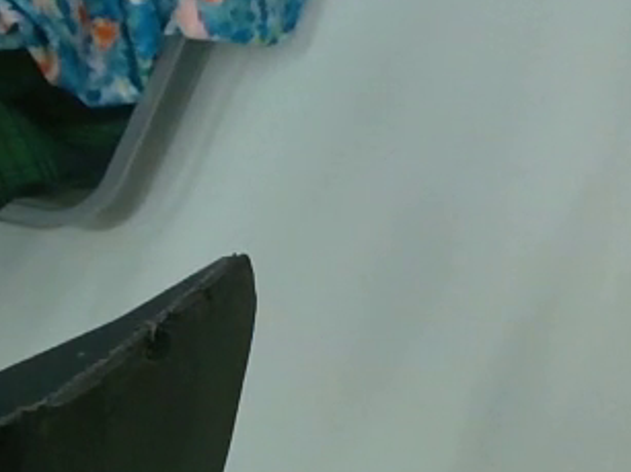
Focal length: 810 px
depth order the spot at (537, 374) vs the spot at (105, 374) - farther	the spot at (537, 374)
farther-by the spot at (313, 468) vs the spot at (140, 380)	16 inches
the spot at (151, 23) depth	20 inches
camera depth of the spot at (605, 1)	23 inches
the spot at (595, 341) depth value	20 inches
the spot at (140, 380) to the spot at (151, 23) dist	18 inches
